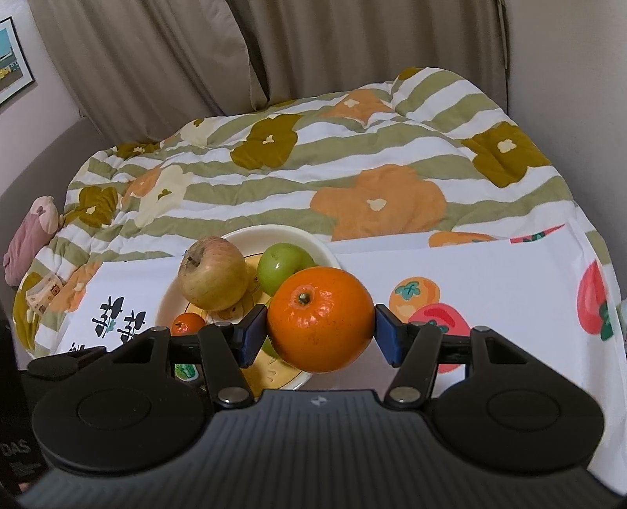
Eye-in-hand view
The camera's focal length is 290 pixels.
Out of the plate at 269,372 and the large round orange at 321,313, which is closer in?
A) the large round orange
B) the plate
A) the large round orange

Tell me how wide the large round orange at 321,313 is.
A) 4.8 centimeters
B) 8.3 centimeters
A) 4.8 centimeters

